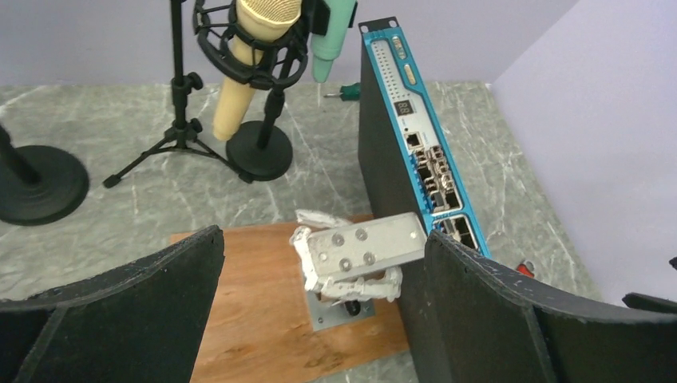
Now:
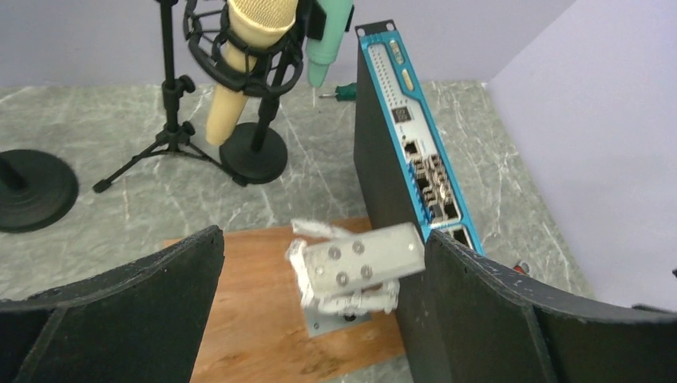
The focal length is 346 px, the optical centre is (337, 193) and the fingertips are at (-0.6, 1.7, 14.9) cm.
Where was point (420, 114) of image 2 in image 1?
[422, 107]
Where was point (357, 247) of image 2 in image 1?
[360, 234]
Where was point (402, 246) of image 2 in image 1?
[404, 234]
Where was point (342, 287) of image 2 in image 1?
[345, 272]
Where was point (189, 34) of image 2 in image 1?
[198, 28]
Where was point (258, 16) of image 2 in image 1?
[264, 10]
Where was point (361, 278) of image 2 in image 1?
[364, 264]
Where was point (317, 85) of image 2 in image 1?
[321, 80]
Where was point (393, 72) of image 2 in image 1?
[395, 66]
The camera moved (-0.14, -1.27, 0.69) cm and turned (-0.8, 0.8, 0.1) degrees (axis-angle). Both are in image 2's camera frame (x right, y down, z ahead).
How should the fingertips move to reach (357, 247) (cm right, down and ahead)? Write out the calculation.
Same point in image 1: (360, 234)
Lens distortion: small
Corrected for the turn = (360, 234) rotated by (0.8, -0.8, -0.1) degrees = (355, 229)
Parallax in y = 229 - 247 = -18 px
Pixels from centre = 229 - 193 = 36 px
Depth = (focal length × move down - pixels from centre × move ahead) / parallax = (346 × (-1.27) - 36 × 0.69) / (-18) = (-439.42 - 24.84) / (-18) = -464.26 / (-18) = 25.8 cm
Right of the camera = (x - centre x) × depth / focal length = (357 - 337) × 25.8 / 346 = 1.5 cm
Down from the camera = (y - centre y) × depth / focal length = (247 - 193) × 25.8 / 346 = 4.0 cm
Offset = (right, down, depth) - fingertips = (1.5, 4.0, 25.8) - (-0.6, 1.7, 14.9) = (2.1, 2.3, 10.9) cm
Is that point where the fingertips would close? no
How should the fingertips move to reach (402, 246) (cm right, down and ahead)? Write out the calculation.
Same point in image 1: (404, 234)
Lens distortion: small
Corrected for the turn = (404, 234) rotated by (0.8, -0.8, -0.1) degrees = (399, 229)
Parallax in y = 229 - 246 = -17 px
Pixels from centre = 229 - 193 = 36 px
Depth = (focal length × move down - pixels from centre × move ahead) / parallax = (346 × (-1.27) - 36 × 0.69) / (-17) = (-439.42 - 24.84) / (-17) = -464.26 / (-17) = 27.3 cm
Right of the camera = (x - centre x) × depth / focal length = (402 - 337) × 27.3 / 346 = 5.1 cm
Down from the camera = (y - centre y) × depth / focal length = (246 - 193) × 27.3 / 346 = 4.2 cm
Offset = (right, down, depth) - fingertips = (5.1, 4.2, 27.3) - (-0.6, 1.7, 14.9) = (5.7, 2.5, 12.4) cm
Is that point where the fingertips would close? no
